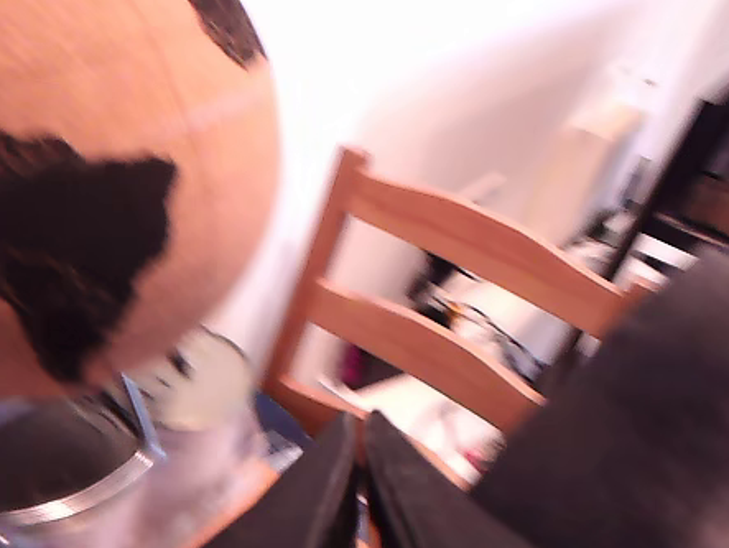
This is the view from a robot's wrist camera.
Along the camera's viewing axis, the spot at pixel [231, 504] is 55.5 centimetres out.
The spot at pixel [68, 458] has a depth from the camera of 42.6 centimetres.
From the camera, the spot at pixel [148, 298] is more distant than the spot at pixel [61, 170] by 4.0 centimetres.
